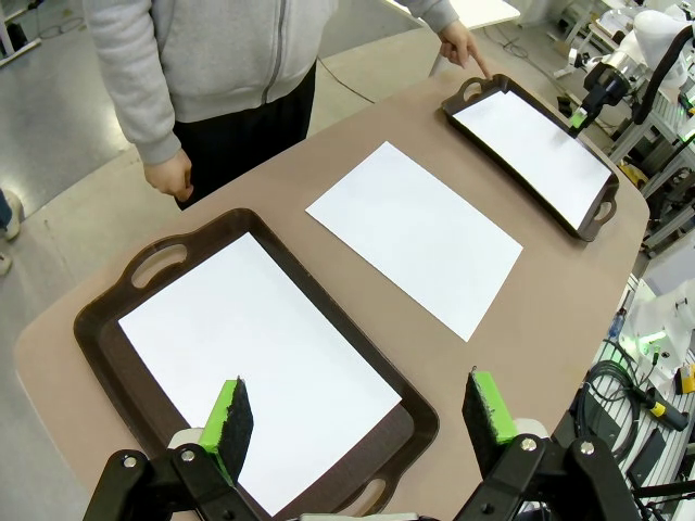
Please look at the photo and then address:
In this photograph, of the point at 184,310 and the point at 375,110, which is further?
the point at 375,110

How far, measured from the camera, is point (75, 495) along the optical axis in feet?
3.151

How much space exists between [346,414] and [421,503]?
0.488 ft

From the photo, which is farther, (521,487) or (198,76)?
(198,76)

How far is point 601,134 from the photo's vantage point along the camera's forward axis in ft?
7.563

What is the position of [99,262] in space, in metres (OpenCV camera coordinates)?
(-0.973, -0.015, 1.339)

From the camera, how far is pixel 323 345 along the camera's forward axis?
0.472 metres

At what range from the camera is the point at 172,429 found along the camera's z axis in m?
0.391

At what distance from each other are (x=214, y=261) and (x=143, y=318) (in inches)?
4.68

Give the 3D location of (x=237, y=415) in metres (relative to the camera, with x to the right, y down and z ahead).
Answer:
(-0.036, 0.050, 0.122)

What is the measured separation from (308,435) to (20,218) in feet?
5.742

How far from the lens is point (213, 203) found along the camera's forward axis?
536 mm

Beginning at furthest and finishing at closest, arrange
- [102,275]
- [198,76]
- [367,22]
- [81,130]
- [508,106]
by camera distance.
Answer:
1. [367,22]
2. [81,130]
3. [508,106]
4. [198,76]
5. [102,275]

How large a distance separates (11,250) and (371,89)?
2.040 metres

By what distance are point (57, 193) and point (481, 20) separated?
1.854 meters

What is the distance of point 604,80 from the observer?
61.3 centimetres

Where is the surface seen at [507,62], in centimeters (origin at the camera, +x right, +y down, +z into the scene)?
(122.2, -153.7, 251.3)

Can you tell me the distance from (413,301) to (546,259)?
0.889ft

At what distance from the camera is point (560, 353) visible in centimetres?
53.8

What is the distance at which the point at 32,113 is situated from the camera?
5.207ft

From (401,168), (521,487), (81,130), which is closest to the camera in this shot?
(521,487)

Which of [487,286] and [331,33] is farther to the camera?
[331,33]

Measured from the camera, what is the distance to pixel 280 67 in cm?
57.6
